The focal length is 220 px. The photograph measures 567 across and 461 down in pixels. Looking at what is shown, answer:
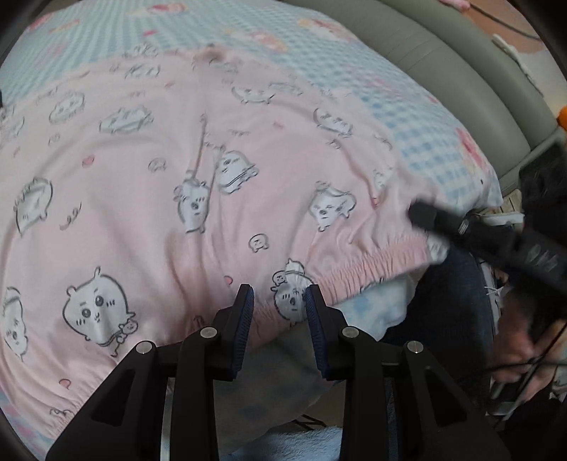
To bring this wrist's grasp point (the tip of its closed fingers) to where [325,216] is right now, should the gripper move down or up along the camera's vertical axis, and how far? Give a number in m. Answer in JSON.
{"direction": "up", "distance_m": 0.048}

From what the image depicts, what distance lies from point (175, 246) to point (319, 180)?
11.1cm

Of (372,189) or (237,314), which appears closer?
(237,314)

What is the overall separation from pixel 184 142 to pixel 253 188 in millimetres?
61

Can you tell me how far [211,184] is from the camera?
0.426 feet

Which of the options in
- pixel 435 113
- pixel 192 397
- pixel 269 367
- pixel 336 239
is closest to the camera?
pixel 192 397

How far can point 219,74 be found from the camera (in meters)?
0.195

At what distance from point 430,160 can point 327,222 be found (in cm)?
24.5

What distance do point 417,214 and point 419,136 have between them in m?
0.218

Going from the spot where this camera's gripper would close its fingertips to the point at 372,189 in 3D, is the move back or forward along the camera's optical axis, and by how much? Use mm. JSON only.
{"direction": "forward", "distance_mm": 45}

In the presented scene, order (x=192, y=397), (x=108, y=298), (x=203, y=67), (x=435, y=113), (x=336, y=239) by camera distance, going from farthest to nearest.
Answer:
1. (x=435, y=113)
2. (x=203, y=67)
3. (x=336, y=239)
4. (x=108, y=298)
5. (x=192, y=397)

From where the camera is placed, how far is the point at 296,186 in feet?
0.491

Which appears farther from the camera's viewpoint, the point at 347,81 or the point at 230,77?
the point at 347,81

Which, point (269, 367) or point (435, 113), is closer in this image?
point (269, 367)

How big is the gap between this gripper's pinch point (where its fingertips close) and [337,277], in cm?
4.0

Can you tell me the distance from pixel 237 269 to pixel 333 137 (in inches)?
6.10

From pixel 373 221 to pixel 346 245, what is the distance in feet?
0.123

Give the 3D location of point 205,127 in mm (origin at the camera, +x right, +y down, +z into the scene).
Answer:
(-56, -84, 148)

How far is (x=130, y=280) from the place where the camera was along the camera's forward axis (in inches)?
3.40

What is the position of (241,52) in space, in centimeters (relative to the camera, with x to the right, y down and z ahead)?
(-6.0, -29.7, 25.8)

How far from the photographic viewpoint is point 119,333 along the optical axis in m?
0.077

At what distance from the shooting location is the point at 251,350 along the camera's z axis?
0.110 m

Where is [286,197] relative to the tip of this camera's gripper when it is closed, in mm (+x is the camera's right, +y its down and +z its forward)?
(6, -60, 13)

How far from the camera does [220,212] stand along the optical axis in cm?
12.6

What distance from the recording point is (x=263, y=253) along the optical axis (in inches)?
4.89

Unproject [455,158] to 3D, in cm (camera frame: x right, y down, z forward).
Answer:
(30.3, -13.3, 26.6)

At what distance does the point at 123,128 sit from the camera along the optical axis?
0.117 meters
